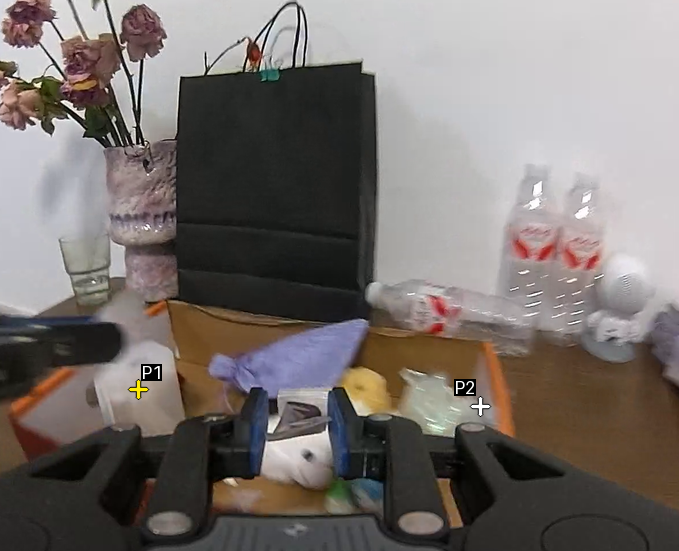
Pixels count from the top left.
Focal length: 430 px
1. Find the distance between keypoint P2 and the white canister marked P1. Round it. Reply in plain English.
Roughly 26 cm in a straight line.
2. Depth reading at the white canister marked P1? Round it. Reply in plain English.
28 cm.
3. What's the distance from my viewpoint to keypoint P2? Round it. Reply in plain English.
30 cm from the camera.
